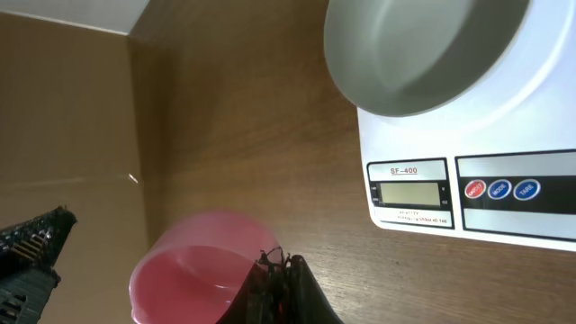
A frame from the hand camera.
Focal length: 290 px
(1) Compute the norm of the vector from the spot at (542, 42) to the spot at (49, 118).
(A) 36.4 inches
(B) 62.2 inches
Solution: A
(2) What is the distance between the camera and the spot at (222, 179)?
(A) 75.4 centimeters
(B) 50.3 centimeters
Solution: B
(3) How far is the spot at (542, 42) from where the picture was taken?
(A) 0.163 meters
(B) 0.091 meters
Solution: A
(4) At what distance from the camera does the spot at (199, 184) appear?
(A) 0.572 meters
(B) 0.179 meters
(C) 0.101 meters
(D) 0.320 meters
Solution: A
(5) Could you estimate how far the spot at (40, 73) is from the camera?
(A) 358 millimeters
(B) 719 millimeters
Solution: B
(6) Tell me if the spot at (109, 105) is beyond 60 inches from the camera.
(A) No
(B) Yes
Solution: A
